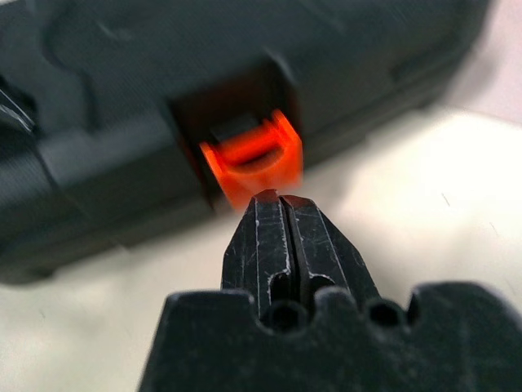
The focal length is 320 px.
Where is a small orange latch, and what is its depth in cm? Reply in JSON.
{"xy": [262, 159], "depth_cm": 11.0}
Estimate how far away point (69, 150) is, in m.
0.093
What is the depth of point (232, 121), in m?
0.108
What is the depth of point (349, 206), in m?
0.126
